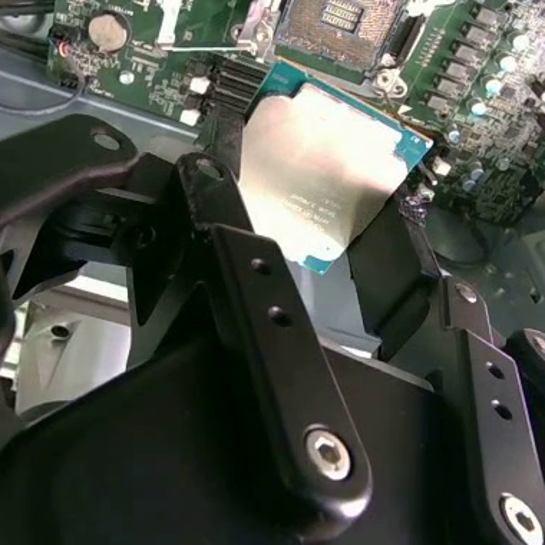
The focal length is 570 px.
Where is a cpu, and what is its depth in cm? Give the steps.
Location: (321, 162)
Opposite edges: (243, 134), (379, 210)
Apparent size = sqrt((379 - 243)^2 + (210 - 134)^2) = 156 px
Real size ≈ 4.0 cm
Distance from the camera = focal length * real size / apparent size = 570 * 4.0 / 156 = 14.6 cm
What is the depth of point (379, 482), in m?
0.069
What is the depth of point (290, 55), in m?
0.309
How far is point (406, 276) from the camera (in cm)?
12.9
